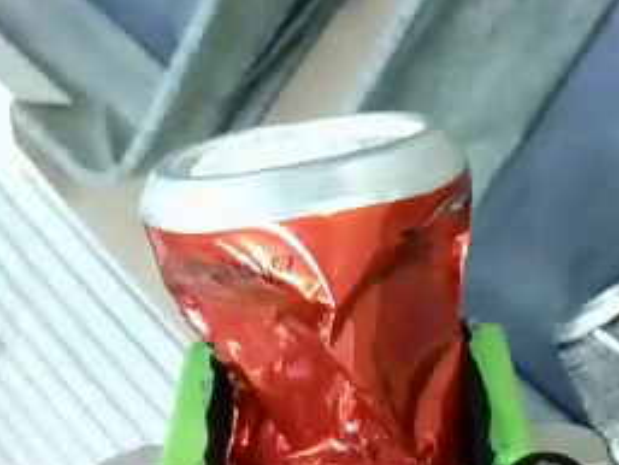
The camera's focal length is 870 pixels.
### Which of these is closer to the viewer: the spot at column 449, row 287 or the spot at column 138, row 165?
spot at column 449, row 287

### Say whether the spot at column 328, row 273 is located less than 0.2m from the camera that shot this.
Yes

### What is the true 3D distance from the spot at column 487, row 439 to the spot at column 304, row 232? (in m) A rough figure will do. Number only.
0.04

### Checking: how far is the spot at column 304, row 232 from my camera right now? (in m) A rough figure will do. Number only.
0.12

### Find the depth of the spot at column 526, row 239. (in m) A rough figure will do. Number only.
0.37

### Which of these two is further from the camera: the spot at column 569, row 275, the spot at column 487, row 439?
spot at column 569, row 275

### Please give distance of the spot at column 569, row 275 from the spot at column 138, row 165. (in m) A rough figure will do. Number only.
0.19

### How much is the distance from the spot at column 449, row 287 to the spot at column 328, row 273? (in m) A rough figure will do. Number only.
0.02

